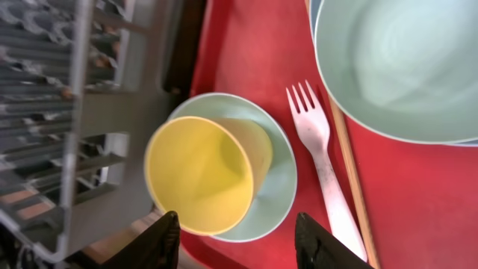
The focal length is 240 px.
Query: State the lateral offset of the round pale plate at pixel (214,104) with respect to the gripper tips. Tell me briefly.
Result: Estimate: 1.7cm left.
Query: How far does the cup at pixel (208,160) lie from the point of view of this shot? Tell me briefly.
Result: The cup at pixel (208,160) sits about 20.7cm away.
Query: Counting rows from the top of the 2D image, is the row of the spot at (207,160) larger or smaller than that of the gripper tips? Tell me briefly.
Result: The row number is smaller for the spot at (207,160).
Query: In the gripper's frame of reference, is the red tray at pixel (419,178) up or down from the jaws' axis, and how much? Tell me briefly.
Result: Move the gripper 3.2cm down.
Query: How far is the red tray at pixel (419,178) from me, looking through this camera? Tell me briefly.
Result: Somewhere near 17.7cm.
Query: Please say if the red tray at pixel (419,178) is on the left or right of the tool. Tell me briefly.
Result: It's right for the red tray at pixel (419,178).
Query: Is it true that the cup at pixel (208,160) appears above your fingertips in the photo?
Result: Yes.
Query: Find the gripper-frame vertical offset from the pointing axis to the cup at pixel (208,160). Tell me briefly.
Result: Shift 3.5cm down.
